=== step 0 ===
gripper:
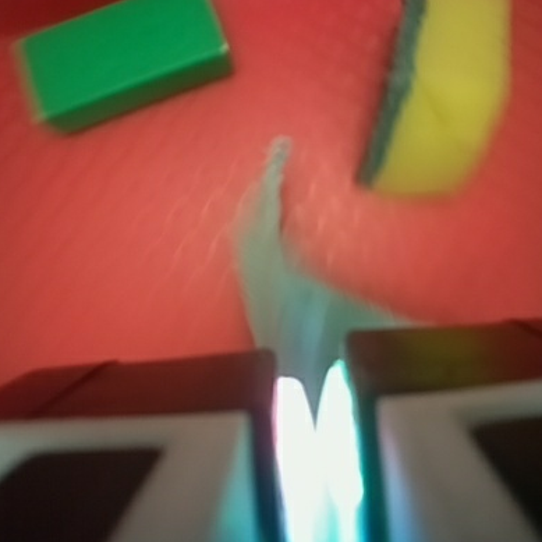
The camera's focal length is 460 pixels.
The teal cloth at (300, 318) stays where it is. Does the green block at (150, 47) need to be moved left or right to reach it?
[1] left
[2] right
2

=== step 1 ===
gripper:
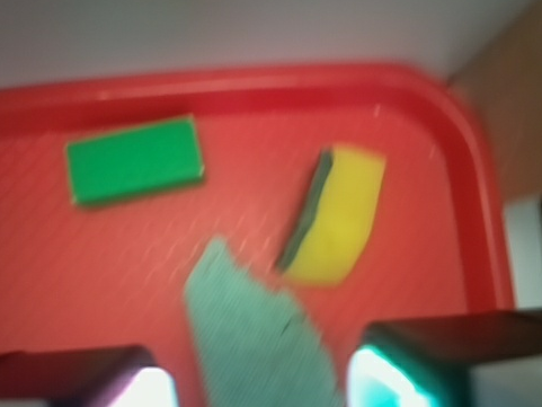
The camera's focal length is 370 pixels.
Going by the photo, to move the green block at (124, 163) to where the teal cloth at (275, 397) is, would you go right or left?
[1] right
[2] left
1

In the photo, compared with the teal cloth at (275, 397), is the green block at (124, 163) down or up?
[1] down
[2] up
2

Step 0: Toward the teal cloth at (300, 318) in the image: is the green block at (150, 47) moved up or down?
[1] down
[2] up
1

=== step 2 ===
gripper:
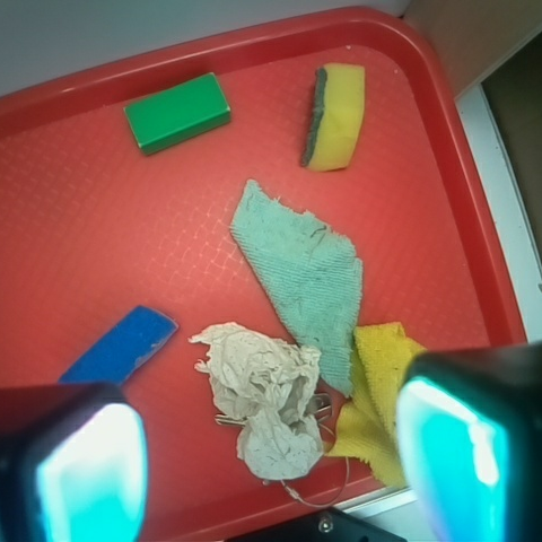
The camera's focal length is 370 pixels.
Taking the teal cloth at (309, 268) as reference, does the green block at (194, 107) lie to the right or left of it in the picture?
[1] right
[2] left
2

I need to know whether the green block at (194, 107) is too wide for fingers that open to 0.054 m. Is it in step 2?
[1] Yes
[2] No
2

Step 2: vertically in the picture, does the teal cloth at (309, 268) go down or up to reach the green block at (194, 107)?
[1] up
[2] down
1

